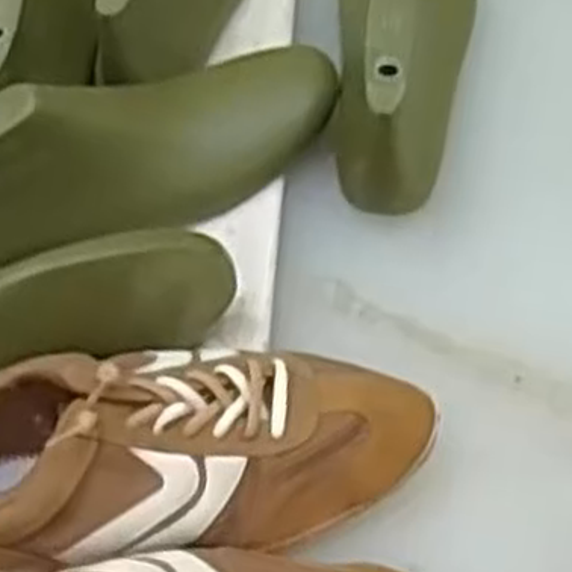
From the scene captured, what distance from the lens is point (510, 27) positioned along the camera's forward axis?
76.6cm

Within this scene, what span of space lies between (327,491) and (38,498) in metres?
0.135

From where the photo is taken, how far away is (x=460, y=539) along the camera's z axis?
56.1 cm

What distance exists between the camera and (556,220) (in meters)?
0.678

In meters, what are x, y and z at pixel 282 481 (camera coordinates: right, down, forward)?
(-0.002, 0.093, 0.546)

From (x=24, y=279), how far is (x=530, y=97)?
34.5 centimetres

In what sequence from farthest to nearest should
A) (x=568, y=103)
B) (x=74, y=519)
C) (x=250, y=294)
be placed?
(x=568, y=103) → (x=250, y=294) → (x=74, y=519)

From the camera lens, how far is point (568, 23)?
30.13 inches

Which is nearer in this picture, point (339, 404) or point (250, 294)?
point (339, 404)

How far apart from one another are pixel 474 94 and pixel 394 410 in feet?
0.857

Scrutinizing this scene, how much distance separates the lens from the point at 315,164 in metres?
0.695

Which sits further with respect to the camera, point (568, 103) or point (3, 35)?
point (568, 103)

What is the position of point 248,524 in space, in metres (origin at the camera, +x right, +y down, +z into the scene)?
(-0.018, 0.113, 0.545)

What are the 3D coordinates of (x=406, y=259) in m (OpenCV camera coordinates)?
(0.069, -0.015, 0.668)

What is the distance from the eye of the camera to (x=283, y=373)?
1.833ft

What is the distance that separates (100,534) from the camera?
537 mm

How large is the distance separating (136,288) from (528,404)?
213 millimetres

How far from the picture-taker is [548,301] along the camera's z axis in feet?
2.118

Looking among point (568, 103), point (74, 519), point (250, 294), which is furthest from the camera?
point (568, 103)

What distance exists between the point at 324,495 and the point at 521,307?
0.568ft

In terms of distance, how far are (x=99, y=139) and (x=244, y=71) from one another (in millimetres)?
99

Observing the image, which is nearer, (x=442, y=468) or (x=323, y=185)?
(x=442, y=468)

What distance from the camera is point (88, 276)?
579 mm
